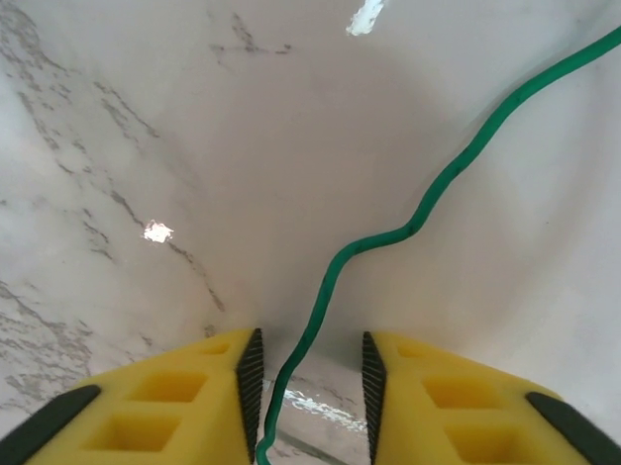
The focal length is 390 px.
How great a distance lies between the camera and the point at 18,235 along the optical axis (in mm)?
83

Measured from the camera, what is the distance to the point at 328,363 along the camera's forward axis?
3.64 inches

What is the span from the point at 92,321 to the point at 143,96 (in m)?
0.053

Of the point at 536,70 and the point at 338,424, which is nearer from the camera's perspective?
the point at 536,70

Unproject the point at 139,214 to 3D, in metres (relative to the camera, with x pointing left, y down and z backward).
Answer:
(0.036, -0.004, -0.081)

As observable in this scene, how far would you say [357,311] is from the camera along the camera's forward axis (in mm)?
88

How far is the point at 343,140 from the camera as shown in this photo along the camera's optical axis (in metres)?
0.076

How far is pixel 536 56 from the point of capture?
7.0 cm

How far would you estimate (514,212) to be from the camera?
80 mm

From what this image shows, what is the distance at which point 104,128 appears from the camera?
76 mm

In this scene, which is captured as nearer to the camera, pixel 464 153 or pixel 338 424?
pixel 464 153

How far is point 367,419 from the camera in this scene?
3.40 inches

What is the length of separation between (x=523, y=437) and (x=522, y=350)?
0.134ft

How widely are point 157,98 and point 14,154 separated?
33mm

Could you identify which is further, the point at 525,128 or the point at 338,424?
the point at 338,424

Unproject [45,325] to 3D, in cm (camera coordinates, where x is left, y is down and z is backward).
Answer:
(6.3, 2.2, -9.0)
